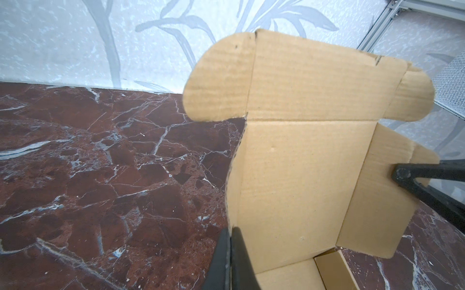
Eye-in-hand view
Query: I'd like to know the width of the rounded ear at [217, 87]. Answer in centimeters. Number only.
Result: 2.9
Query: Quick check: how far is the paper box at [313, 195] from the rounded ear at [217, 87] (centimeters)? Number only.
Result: 13.5
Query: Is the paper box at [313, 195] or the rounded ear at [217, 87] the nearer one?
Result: rounded ear
